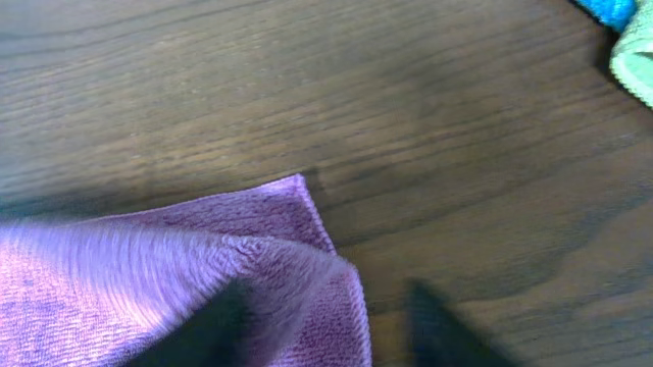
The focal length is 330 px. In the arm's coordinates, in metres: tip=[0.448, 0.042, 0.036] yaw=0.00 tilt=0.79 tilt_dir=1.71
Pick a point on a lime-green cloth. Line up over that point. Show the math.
Lime-green cloth: pixel (631, 62)
Going straight down, the gripper lands at: (337, 303)
Offset right in the image ≈ 0.123 m
Offset up in the image ≈ 0.093 m
Image right, in the arm's axes = (cos(yaw), sin(yaw)) = (cos(0.00), sin(0.00)) = (1.000, 0.000)
Image up, in the arm's axes = (-sin(yaw), cos(yaw)) = (0.000, 1.000)
Move = offset right × image right + offset up × image up = 0.123 × (1.000, 0.000) + 0.093 × (0.000, 1.000) = (0.123, 0.093) m
Target = tip + move = (0.448, 0.042) + (0.123, 0.093) = (0.571, 0.135) m
Distance to move = √(0.123² + 0.093²) = 0.154 m
Lined up already (within 0.02 m)? 0.154 ≥ 0.02, so no
